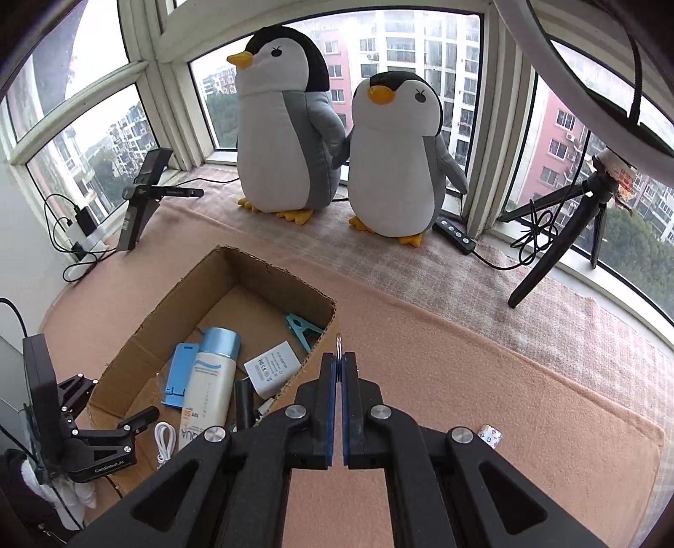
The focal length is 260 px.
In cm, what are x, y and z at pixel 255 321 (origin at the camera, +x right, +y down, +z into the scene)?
(-9.1, 3.1, 27.5)

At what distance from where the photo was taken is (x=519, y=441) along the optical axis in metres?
0.17

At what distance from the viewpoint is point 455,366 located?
0.23 m

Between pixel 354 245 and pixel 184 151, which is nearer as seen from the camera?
pixel 354 245

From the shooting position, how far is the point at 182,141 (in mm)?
524

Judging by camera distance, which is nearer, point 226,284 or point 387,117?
point 387,117

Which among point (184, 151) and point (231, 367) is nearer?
point (231, 367)

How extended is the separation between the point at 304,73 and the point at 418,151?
0.18 metres

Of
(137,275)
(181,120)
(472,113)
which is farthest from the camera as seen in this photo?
(181,120)

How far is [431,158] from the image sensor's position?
0.783 ft

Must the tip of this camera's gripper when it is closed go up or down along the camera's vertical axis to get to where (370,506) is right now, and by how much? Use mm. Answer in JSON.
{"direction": "down", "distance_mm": 142}

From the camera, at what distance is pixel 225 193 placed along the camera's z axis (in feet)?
1.54

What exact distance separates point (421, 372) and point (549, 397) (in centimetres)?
15.4

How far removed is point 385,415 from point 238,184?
0.54m

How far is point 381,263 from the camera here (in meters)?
0.32

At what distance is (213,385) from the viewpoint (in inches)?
8.03

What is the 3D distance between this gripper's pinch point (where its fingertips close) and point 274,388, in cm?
10.6

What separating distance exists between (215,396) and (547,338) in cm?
36.0

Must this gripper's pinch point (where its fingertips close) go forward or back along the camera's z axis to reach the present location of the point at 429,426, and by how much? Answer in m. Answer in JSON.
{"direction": "forward", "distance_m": 0.069}

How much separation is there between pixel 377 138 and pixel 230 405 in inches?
12.25

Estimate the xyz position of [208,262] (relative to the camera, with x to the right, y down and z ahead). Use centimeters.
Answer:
(-14.4, -3.3, 26.1)

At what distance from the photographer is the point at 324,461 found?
63 mm

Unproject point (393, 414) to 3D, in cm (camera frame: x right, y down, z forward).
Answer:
(1.8, 4.0, 7.7)

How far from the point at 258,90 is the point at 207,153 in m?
0.44

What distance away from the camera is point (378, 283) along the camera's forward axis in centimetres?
29.9

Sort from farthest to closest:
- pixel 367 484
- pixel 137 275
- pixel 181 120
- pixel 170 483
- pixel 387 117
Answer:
1. pixel 181 120
2. pixel 137 275
3. pixel 387 117
4. pixel 367 484
5. pixel 170 483

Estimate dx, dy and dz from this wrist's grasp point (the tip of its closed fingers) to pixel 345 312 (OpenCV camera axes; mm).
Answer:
(7, -16, 149)
